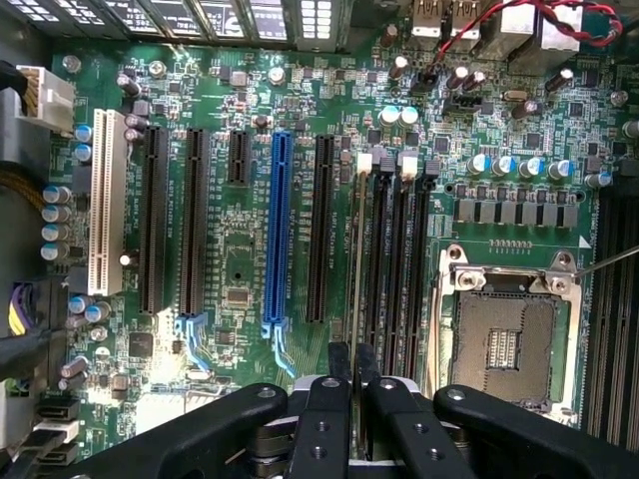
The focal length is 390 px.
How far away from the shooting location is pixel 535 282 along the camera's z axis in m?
0.196

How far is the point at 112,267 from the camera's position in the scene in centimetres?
18.2

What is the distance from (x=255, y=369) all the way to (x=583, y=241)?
0.178 meters

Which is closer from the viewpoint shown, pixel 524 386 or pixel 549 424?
pixel 549 424

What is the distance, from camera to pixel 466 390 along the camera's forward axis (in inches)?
4.13

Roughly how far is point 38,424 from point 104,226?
0.104m

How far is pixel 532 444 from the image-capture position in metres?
0.082

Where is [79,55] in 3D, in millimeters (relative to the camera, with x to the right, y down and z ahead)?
(-116, -92, 189)

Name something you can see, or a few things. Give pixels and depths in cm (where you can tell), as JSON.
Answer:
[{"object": "blue socket", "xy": [278, 230], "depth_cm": 18.7}, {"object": "white socket", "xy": [108, 216], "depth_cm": 17.9}, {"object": "open processor socket", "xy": [504, 339], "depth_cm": 19.8}, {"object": "ram", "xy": [357, 250]}]

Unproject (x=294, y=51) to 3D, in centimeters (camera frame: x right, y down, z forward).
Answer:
(-1.2, -9.4, 19.1)

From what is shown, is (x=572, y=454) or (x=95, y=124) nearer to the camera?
(x=572, y=454)

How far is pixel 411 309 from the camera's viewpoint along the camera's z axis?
0.195 metres

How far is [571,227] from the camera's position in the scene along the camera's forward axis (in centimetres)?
19.0

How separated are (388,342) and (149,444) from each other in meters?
0.135

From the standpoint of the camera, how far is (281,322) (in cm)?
18.8

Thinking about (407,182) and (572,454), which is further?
(407,182)

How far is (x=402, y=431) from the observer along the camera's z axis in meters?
0.084

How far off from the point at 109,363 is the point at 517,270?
0.688 ft
